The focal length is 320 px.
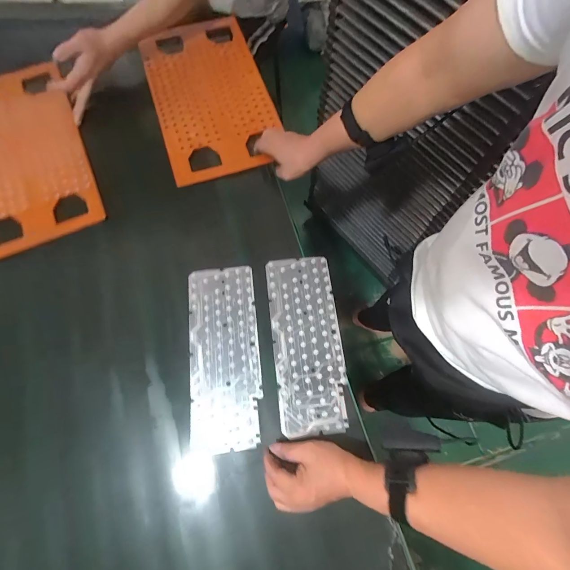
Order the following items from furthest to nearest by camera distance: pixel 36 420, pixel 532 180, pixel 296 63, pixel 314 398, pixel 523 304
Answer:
pixel 296 63, pixel 36 420, pixel 314 398, pixel 523 304, pixel 532 180

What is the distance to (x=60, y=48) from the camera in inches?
22.37

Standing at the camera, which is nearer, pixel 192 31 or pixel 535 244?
pixel 535 244

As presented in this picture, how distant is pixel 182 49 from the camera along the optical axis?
720mm

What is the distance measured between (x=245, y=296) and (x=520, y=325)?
384 millimetres

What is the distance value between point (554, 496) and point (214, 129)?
71.9 cm

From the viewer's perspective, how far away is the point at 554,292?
0.251 meters

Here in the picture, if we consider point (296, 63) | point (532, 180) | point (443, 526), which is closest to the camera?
point (532, 180)

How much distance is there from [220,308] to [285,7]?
0.858 m

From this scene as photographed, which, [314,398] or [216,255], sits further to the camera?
[216,255]

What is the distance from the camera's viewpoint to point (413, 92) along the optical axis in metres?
0.383

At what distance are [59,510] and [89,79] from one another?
820 mm

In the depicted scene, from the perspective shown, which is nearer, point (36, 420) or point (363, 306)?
point (36, 420)

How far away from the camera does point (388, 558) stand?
424 millimetres

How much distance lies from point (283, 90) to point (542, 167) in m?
1.615

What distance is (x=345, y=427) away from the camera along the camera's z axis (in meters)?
0.475

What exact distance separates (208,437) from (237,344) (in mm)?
142

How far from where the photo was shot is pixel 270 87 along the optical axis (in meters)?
1.531

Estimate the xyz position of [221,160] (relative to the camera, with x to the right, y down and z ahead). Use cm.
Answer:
(-12.6, -24.8, 63.4)

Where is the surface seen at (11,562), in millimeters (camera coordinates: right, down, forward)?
(-433, 440, 506)

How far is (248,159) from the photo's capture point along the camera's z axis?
0.627 meters

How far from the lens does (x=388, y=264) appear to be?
115.0 centimetres

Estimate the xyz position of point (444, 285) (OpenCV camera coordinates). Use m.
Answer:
(0.182, 0.001, 0.365)
